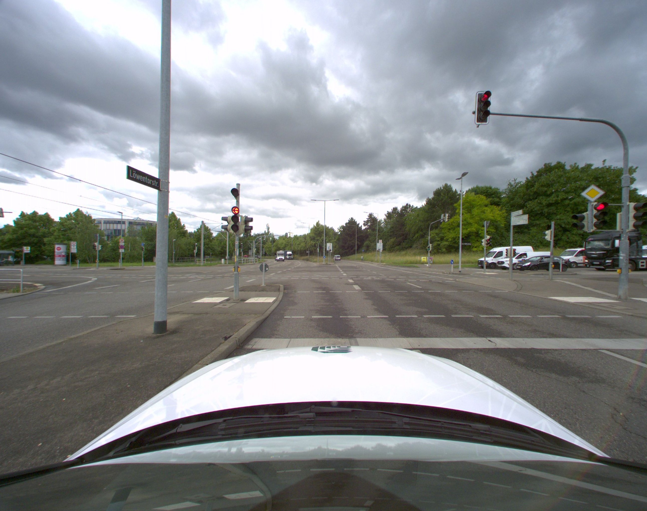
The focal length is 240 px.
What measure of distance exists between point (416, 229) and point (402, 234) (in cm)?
788

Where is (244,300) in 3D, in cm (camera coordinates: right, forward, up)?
(-277, 807, -153)

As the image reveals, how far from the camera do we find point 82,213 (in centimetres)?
4511

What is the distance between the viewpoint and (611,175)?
3928cm

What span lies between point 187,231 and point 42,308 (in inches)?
2468

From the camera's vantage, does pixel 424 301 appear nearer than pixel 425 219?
Yes

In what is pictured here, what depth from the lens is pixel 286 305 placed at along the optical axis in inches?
290

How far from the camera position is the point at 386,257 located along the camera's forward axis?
58.1 metres

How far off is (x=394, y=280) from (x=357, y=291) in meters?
5.10

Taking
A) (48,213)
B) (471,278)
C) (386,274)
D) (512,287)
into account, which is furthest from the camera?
(48,213)

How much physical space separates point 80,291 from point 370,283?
13710mm

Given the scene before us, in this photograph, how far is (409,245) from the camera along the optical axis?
67.2 metres

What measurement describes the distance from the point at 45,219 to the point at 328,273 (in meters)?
73.1

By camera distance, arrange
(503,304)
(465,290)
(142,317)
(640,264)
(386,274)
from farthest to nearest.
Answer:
(640,264) → (386,274) → (465,290) → (503,304) → (142,317)

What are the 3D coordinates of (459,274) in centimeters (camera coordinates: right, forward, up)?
(1059, 1956, -159)

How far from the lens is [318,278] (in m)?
16.3

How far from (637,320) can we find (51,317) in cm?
1421

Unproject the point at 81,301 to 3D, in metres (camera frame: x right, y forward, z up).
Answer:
(-8.58, 8.44, -1.63)

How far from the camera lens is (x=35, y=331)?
5.07 meters

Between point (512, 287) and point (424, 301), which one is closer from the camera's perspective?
point (424, 301)

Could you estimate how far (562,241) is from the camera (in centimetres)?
4187

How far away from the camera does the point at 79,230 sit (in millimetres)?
44941
